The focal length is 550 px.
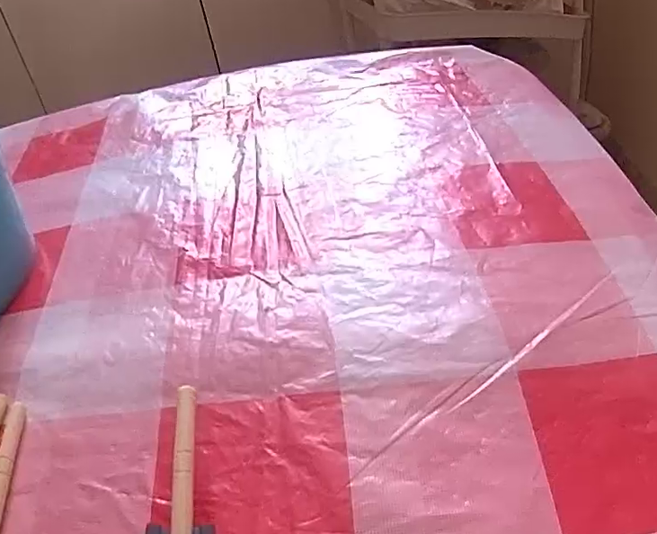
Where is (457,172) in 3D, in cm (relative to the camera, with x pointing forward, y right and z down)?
(24.4, 5.9, -4.4)

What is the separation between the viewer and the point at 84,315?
0.632ft

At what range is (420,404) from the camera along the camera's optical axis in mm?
155

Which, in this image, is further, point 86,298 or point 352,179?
point 352,179

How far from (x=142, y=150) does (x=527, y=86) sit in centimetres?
22.6

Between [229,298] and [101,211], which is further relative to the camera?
[101,211]

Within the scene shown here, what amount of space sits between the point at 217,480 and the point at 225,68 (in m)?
1.01

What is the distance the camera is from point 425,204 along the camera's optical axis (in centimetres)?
22.6

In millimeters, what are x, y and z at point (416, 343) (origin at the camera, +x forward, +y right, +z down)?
(172, 28, 23)

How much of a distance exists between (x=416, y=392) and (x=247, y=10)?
0.96 meters

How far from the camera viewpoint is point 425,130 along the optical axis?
27.2 cm

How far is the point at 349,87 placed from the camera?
1.037 ft

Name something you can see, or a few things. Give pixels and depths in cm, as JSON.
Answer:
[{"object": "seventh", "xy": [182, 472], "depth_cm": 13.6}, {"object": "checked table", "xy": [448, 346], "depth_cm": 17.0}]

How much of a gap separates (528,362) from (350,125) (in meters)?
0.16

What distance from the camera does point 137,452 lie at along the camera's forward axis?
146 millimetres

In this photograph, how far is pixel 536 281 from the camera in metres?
0.19

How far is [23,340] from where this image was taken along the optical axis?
0.610 ft

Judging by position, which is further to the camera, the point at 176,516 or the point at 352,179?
the point at 352,179
